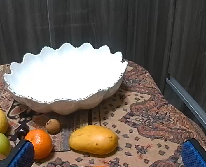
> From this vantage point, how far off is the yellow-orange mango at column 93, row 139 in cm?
~25.4 cm
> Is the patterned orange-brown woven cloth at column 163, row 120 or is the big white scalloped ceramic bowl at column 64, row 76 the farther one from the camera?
the big white scalloped ceramic bowl
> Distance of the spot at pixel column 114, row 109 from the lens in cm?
~36.2 cm
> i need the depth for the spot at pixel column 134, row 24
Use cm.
~89.9 cm
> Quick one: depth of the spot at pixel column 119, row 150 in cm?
~27.0 cm
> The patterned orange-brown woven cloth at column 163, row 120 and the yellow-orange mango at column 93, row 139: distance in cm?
~15.0 cm
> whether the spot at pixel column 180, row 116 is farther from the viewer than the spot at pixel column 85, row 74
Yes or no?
no
